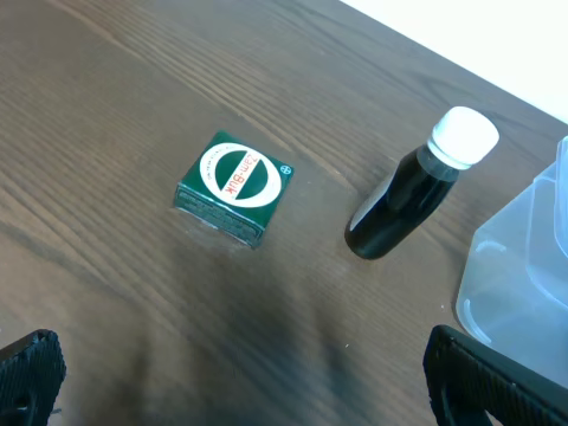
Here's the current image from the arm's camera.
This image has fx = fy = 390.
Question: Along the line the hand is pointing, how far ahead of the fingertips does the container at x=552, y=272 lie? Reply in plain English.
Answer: It's 10.2 centimetres.

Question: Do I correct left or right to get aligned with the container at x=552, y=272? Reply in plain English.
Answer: I'm going with right.

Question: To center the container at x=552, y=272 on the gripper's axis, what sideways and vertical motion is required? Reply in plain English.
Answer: The gripper should go 17.4 centimetres right and 4.8 centimetres down.

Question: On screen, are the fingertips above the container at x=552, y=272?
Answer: No.

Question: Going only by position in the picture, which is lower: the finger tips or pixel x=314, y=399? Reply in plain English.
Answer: In the picture, pixel x=314, y=399 appears lower than the finger tips.

